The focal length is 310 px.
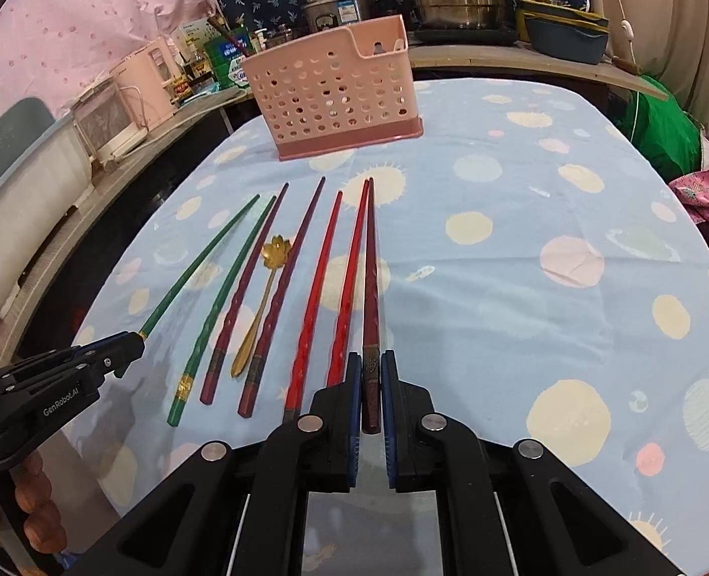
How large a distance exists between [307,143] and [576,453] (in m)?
0.39

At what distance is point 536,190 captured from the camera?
22.1 centimetres

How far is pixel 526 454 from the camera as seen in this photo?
0.06 meters

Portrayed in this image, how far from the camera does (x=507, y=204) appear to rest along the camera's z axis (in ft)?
0.72

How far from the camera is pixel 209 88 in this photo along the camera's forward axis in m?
0.71

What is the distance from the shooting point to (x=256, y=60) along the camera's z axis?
0.873 feet

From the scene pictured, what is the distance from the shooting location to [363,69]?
0.27m

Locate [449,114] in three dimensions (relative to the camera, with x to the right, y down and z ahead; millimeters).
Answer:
(122, -230, 351)

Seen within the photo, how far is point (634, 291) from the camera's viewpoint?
0.466 ft

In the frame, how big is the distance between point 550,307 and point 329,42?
30.9 cm

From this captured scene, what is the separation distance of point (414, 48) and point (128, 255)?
770mm

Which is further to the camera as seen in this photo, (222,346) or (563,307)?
(222,346)

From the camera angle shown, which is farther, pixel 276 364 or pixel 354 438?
pixel 276 364

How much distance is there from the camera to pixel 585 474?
0.10 m

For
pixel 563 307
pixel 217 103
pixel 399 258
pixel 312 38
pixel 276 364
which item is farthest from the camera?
pixel 217 103

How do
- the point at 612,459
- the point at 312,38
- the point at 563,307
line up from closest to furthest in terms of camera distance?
the point at 612,459 → the point at 563,307 → the point at 312,38

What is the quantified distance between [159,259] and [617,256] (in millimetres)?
439

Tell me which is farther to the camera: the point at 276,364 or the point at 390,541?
the point at 276,364

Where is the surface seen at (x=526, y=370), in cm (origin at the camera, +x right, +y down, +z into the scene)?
(8.9, 4.3, 14.1)

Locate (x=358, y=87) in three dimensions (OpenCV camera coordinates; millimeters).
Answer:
(2, -215, 285)

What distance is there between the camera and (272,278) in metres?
0.24

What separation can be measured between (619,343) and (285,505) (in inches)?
7.23

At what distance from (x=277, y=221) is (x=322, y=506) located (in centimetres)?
23.8
